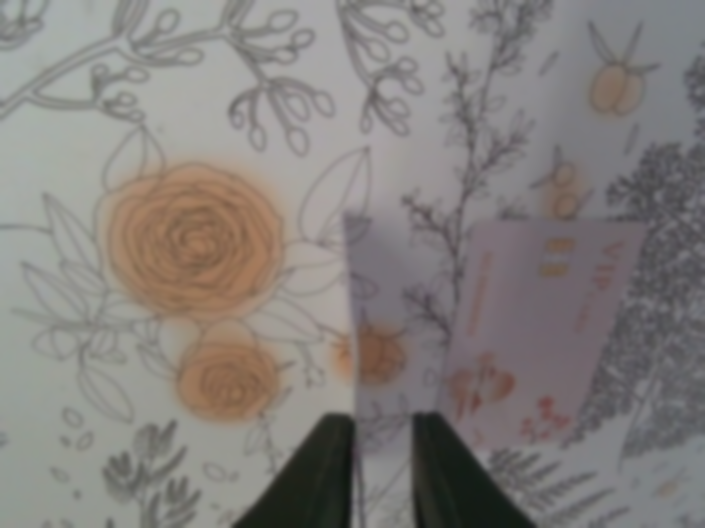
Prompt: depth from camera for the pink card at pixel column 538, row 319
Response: around 13.9 cm

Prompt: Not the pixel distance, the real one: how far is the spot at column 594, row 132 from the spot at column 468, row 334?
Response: around 6.4 cm

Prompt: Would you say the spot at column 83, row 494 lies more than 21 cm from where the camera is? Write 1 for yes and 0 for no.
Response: 0

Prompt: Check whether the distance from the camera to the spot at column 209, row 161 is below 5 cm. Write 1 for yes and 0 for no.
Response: 0

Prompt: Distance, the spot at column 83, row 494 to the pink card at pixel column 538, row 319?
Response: around 14.2 cm

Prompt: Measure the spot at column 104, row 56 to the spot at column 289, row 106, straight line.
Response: around 3.5 cm

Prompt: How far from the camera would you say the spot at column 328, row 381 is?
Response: around 13.5 cm

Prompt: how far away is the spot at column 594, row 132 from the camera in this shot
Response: around 11.4 cm

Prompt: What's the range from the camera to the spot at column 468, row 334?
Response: around 13.7 cm

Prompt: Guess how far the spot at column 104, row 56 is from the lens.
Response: around 9.1 cm

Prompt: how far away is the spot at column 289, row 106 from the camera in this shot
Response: around 10.0 cm

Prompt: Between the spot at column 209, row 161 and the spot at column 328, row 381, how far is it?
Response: around 6.8 cm

